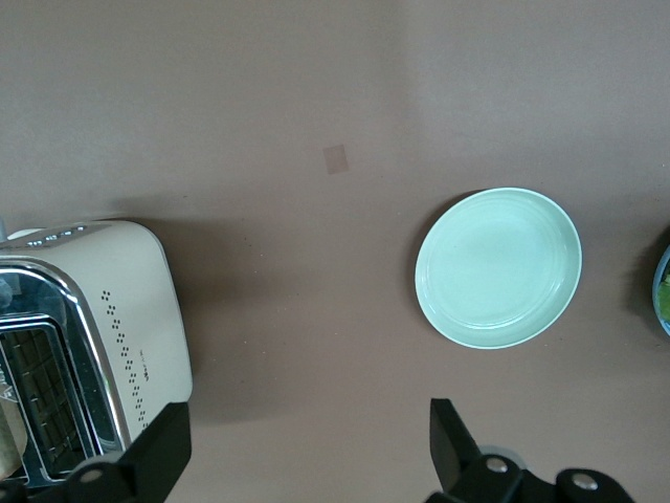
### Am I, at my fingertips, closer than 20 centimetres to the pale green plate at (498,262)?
No

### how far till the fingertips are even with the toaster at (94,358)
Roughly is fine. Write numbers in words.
Fifteen centimetres

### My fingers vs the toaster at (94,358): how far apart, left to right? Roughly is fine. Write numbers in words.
Eighteen centimetres to the left

